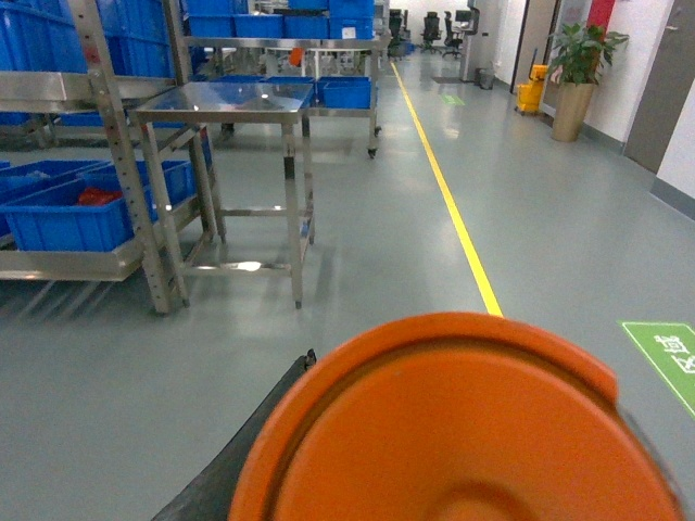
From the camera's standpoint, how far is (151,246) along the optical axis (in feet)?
5.27

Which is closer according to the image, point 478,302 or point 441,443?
point 441,443

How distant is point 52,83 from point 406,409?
1.46 metres

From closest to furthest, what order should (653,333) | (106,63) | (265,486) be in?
1. (265,486)
2. (106,63)
3. (653,333)

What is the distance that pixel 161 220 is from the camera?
63.52 inches

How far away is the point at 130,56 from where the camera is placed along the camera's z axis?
161.3 cm

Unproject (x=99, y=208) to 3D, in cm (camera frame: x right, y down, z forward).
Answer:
(-83.4, -20.4, 142.1)

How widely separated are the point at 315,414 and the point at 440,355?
2.7 centimetres

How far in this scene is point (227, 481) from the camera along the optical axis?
0.260ft

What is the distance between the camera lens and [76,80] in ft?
4.04

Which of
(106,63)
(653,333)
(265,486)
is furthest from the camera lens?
(653,333)

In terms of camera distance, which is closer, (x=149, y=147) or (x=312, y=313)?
(x=149, y=147)

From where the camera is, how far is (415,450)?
0.270 ft

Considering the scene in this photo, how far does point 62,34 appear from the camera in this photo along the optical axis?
4.216 ft

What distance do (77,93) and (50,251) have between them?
55.0 cm

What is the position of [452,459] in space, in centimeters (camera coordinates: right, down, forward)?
(1.9, 3.6, 8.2)

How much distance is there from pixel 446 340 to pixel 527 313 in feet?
6.29

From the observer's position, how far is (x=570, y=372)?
7.9cm

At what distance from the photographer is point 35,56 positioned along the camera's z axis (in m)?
1.20

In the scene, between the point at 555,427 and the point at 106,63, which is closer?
the point at 555,427

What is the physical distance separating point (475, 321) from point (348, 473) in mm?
37

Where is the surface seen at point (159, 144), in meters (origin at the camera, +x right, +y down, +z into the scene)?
(-0.722, -0.467, 1.605)
